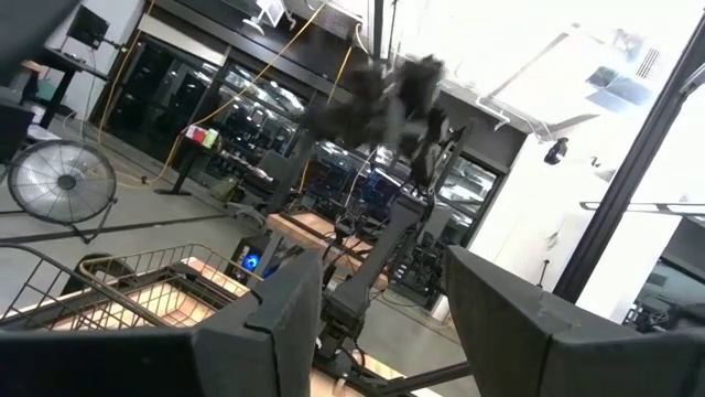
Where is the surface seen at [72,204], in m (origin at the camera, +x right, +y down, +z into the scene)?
(-1.891, 0.016, 2.357)

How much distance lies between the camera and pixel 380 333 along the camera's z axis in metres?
3.231

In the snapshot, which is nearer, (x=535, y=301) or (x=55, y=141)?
(x=535, y=301)

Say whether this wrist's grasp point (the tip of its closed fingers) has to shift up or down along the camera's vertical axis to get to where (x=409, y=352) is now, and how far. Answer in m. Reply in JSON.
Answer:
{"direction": "down", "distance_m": 1.306}

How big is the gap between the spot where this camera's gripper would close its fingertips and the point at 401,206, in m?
0.701

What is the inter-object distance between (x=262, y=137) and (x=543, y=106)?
11.360ft

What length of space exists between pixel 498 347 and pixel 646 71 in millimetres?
3282

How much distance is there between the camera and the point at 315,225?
2.303m

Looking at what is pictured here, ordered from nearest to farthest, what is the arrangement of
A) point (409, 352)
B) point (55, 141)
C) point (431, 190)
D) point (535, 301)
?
point (535, 301), point (431, 190), point (55, 141), point (409, 352)

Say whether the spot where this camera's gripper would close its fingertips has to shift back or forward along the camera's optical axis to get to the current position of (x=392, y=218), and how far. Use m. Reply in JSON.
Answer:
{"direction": "forward", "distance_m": 0.689}

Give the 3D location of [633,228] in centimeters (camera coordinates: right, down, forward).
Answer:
(279.1, 26.7, 353.0)

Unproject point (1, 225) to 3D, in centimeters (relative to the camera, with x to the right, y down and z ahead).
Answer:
(-212.3, 14.0, 212.3)

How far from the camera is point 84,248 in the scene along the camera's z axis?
2.300 meters

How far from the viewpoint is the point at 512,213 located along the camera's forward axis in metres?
4.415

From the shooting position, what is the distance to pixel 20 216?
2303 mm

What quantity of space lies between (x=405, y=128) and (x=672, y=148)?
396.7 cm

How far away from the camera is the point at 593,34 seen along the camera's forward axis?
2761 millimetres

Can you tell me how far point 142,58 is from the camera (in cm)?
484.0

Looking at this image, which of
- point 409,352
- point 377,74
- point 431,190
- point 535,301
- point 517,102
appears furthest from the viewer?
point 517,102

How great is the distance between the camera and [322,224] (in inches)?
96.48

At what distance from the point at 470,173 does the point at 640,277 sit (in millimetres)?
2124

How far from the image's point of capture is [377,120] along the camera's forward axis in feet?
1.538

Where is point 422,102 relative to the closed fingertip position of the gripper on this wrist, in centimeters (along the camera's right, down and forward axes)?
(8.7, -16.3, 40.3)

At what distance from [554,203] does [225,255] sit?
3758 mm

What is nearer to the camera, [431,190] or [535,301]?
[535,301]

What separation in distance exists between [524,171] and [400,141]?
443.7 centimetres
